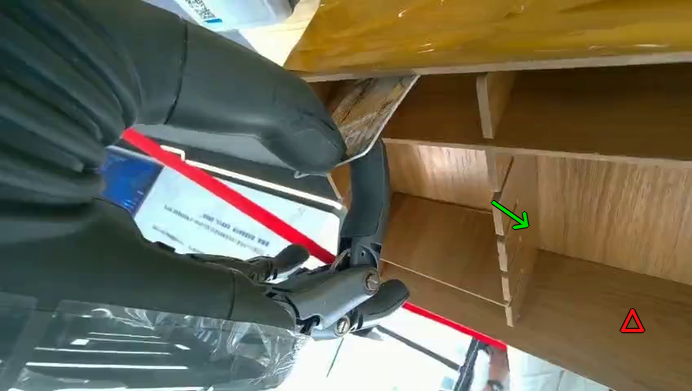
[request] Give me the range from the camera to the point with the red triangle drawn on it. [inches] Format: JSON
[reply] {"value_in": 7.8}
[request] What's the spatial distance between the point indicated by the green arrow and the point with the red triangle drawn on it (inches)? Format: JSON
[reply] {"value_in": 3.2}
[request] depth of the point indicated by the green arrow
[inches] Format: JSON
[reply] {"value_in": 7.9}
